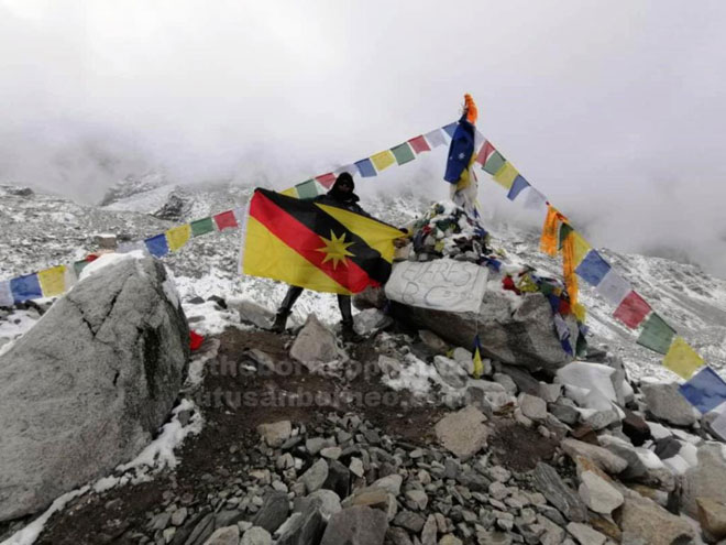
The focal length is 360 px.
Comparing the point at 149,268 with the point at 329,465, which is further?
the point at 149,268

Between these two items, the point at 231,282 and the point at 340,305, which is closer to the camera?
the point at 340,305

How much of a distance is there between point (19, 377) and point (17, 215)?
43.7 m

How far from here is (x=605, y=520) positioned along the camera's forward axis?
3389 mm

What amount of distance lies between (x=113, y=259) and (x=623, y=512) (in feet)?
19.1

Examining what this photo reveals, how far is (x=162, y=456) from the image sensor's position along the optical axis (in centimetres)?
326

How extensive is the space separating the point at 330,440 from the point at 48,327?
291 centimetres

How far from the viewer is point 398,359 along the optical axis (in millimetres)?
5648

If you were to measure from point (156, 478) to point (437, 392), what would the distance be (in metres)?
3.55

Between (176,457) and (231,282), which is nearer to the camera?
(176,457)

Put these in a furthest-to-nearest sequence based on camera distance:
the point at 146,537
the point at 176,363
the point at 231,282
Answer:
the point at 231,282 → the point at 176,363 → the point at 146,537

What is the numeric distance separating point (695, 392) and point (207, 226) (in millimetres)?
7929

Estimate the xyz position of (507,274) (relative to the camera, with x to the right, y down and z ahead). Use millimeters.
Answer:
(2411, 37, 5926)

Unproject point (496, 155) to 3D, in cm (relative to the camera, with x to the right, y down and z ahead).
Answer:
(279, -243, 741)

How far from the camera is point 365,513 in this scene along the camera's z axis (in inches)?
103

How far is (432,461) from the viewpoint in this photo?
3.79 meters

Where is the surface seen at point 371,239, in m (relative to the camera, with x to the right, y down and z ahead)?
(0.15, -0.61, 6.61)

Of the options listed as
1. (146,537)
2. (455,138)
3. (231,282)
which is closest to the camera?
(146,537)

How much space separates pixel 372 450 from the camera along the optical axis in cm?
375

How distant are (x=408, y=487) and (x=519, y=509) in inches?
42.1

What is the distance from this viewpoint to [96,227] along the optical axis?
36.5m

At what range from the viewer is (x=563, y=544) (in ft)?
9.94

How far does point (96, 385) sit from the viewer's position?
10.3ft
